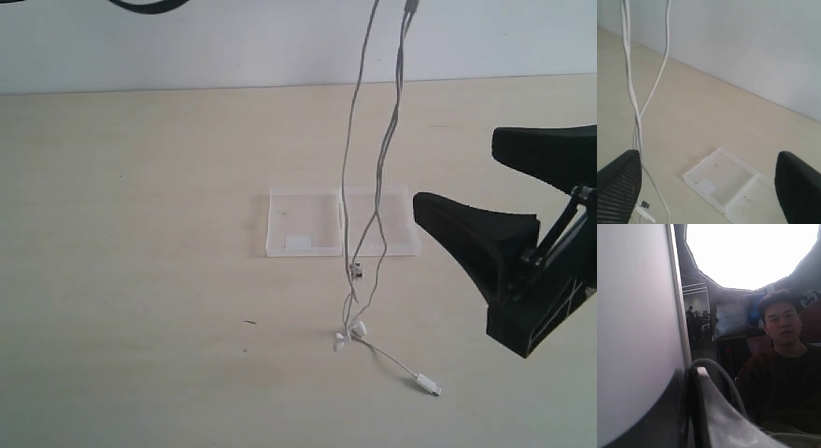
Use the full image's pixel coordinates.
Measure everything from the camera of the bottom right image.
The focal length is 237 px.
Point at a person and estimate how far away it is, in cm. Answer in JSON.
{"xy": [785, 360], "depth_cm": 123.8}
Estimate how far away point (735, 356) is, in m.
2.662
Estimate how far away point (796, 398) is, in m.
1.115
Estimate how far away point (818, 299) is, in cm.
391.9
